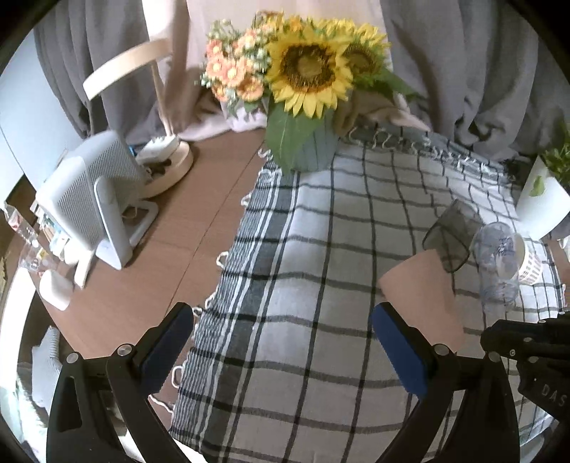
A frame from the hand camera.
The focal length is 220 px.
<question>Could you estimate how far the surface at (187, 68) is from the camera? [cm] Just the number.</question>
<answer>39.0</answer>
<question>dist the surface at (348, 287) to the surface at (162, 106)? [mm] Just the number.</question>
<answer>551</answer>
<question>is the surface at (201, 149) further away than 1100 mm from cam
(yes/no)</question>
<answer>no</answer>
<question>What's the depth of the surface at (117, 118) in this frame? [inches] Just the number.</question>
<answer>17.4</answer>
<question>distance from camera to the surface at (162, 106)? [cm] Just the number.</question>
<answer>39.8</answer>
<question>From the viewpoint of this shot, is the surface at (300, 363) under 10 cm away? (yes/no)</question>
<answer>no</answer>
